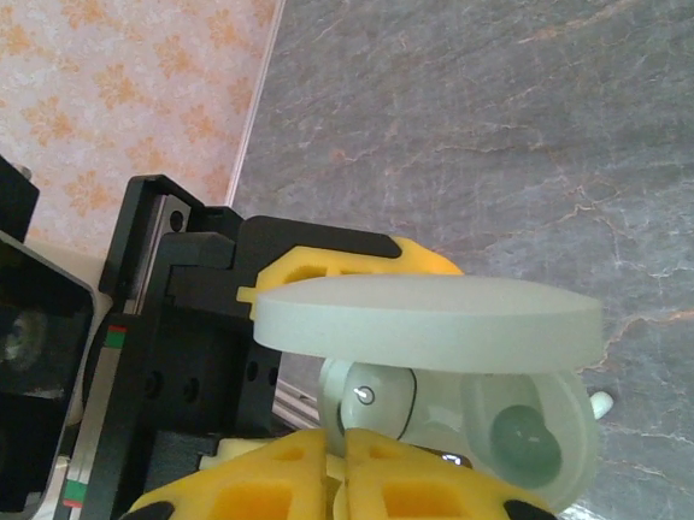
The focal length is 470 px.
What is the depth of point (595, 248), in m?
0.359
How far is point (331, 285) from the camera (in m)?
0.083
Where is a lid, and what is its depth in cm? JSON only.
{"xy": [452, 324], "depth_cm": 6.3}
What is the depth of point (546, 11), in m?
0.411
